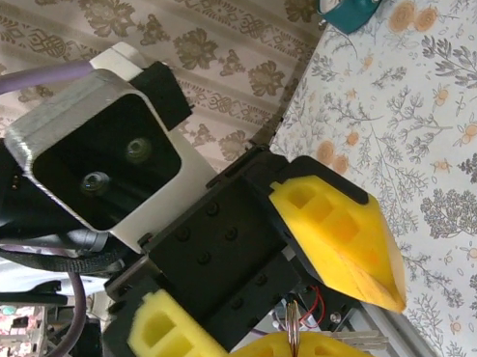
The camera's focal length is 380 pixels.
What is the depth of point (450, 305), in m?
0.366
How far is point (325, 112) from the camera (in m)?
0.565
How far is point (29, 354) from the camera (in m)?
3.113
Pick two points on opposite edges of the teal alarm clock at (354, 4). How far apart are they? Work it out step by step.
True size: about 8.4 cm
Edge pixels: (318, 4), (378, 4)
Apparent size = 378 - 318 = 60 px
